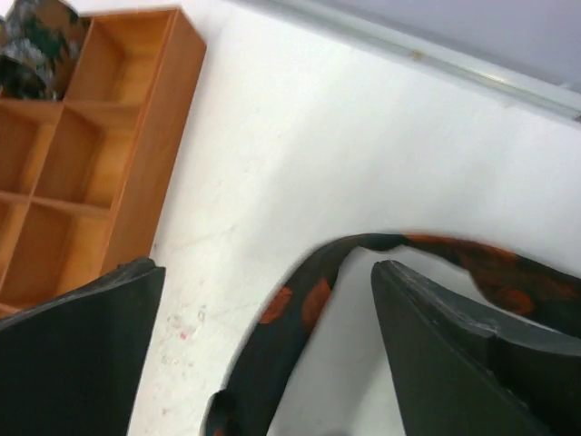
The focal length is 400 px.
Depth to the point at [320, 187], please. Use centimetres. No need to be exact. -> 28
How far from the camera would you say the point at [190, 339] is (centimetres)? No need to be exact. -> 28
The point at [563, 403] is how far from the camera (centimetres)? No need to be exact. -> 6
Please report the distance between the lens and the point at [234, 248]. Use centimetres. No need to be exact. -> 29
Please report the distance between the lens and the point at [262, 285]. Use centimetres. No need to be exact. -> 28
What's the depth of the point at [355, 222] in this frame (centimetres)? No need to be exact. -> 27
